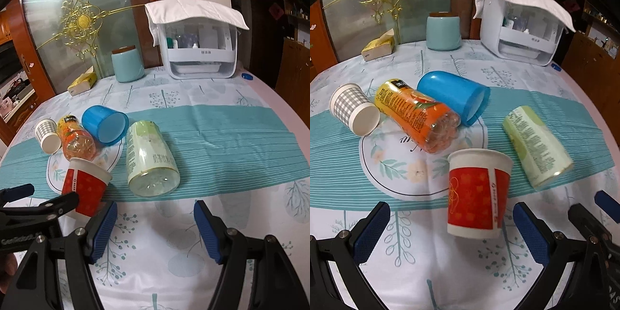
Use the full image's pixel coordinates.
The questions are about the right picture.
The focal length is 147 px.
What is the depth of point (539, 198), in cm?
17.3
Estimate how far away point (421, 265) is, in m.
0.135
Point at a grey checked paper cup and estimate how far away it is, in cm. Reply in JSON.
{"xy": [354, 108], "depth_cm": 16.4}
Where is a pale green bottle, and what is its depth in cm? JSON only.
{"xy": [536, 143], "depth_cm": 14.9}
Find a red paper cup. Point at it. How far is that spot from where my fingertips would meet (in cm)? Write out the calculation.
Where the fingertips would meet: pixel (449, 200), depth ~ 13.1 cm
Red paper cup: pixel (476, 192), depth ~ 11.8 cm
Ahead = object depth - fingertip depth = 11.8 - 13.1 = -1.3 cm
Right of the fingertips ~ 2.2 cm
Down from the fingertips ~ -0.9 cm
Total distance = sqrt(ahead**2 + right**2 + down**2) = sqrt((-1.3)**2 + 2.2**2 + (-0.9)**2) = 2.7 cm
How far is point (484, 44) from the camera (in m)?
0.374
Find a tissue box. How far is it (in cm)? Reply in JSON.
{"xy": [377, 47], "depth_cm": 32.0}
